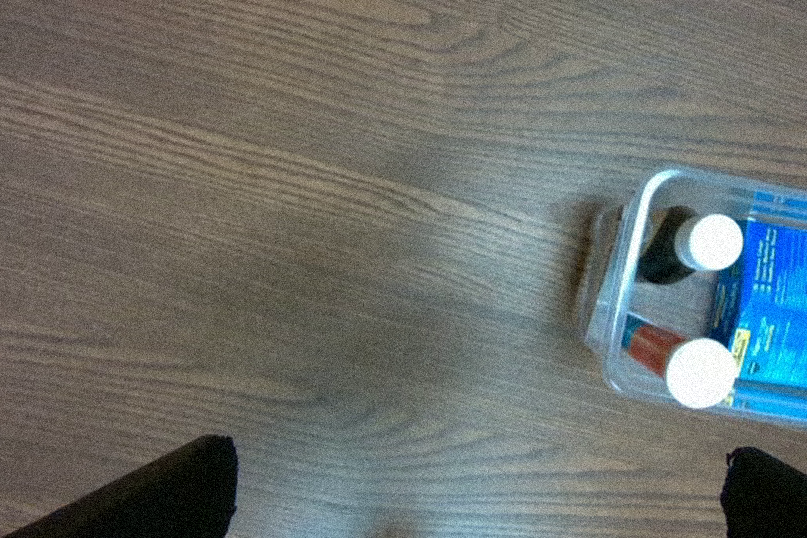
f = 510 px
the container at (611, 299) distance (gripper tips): 8.1 inches.
